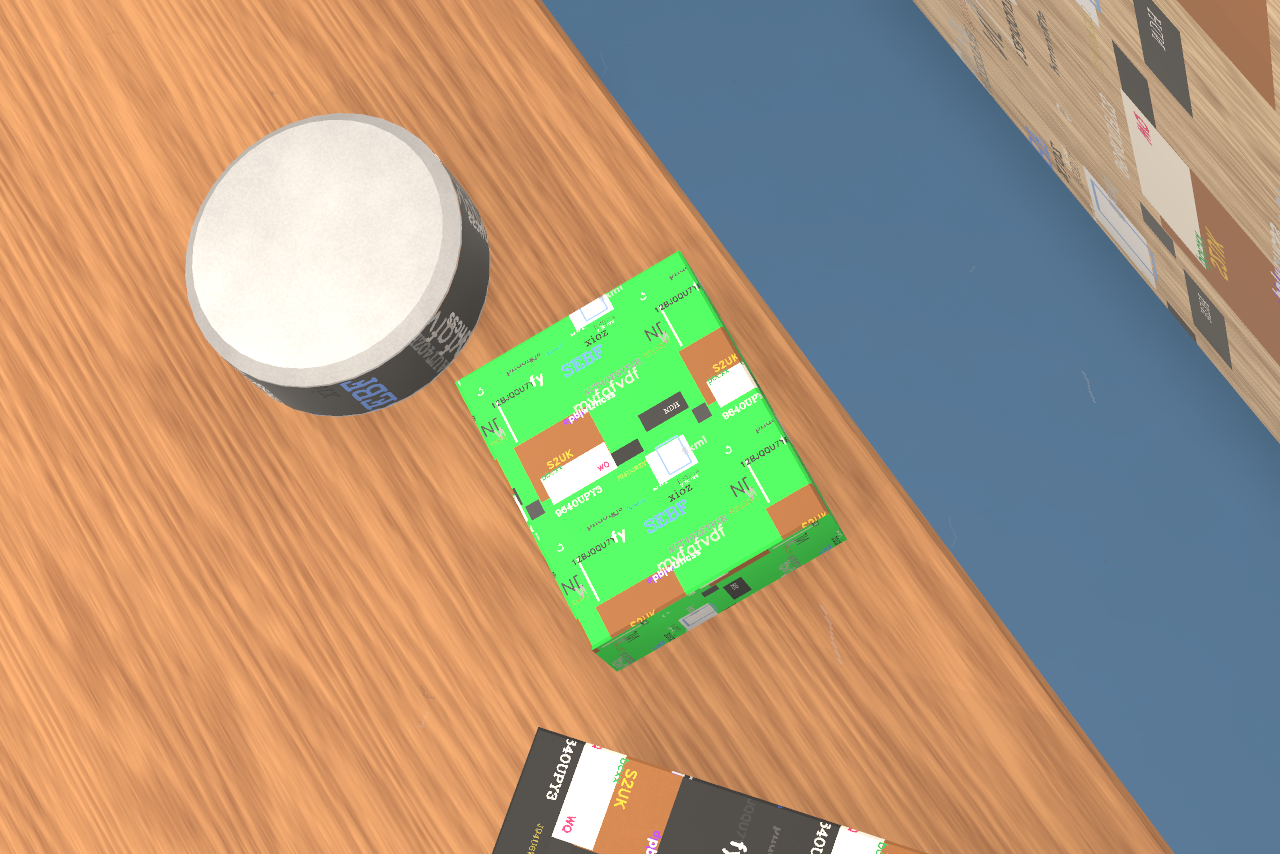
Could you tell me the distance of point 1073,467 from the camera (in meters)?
1.422

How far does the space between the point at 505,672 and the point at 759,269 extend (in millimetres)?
811

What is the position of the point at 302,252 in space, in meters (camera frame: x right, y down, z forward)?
(-0.097, -0.050, 0.742)

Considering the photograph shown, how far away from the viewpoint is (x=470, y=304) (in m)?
0.747

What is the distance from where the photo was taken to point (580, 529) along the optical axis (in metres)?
0.701

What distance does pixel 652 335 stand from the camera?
0.714 meters

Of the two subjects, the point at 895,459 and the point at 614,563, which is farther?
the point at 895,459

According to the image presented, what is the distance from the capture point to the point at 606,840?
2.107 feet

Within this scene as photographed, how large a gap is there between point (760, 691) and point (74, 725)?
0.670ft

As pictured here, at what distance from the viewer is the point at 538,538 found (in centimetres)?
70.3

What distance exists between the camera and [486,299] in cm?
76.1

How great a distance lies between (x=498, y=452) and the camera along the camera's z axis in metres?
0.715

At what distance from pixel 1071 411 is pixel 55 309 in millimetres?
760

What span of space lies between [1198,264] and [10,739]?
2.360 ft

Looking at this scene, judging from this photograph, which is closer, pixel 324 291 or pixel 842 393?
pixel 324 291

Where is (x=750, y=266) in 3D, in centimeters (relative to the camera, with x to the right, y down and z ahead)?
(6.5, -9.4, 151.2)

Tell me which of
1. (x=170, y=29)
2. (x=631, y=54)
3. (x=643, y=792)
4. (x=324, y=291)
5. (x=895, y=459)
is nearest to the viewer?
(x=643, y=792)
